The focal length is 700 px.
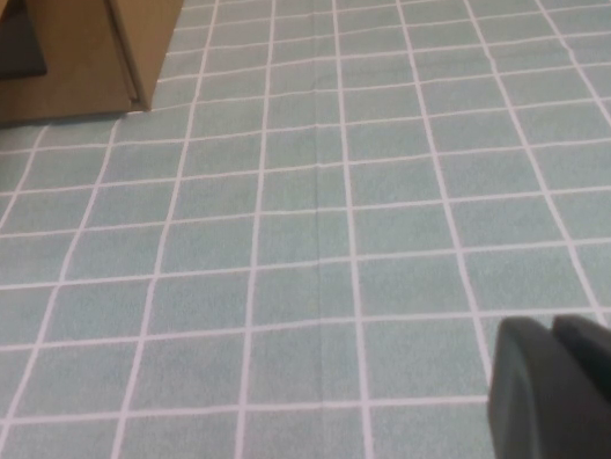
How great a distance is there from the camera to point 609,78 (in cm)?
41.4

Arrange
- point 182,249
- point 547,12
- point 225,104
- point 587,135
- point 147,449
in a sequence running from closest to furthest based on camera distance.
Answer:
1. point 147,449
2. point 182,249
3. point 587,135
4. point 225,104
5. point 547,12

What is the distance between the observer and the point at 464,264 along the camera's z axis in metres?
0.31

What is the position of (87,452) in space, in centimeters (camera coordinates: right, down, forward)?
(-8.2, 8.3, 25.9)

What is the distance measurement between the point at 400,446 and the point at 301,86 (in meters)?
0.26

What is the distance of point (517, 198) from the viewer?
34.2 cm

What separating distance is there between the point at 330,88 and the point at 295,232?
5.42 inches

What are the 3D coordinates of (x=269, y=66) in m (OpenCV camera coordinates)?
(-0.025, -0.110, 0.472)

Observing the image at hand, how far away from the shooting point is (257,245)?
0.34 m

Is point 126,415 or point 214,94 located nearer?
point 126,415

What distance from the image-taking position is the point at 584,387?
8.8 cm

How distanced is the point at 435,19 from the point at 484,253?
24.0 cm

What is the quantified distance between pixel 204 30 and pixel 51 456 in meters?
0.35

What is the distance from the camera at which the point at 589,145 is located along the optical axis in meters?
0.37

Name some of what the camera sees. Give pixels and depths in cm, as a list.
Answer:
- box (140, 8): 44.1 cm

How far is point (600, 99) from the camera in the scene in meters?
0.40

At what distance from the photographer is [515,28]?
473mm

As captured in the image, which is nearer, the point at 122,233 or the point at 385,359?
the point at 385,359
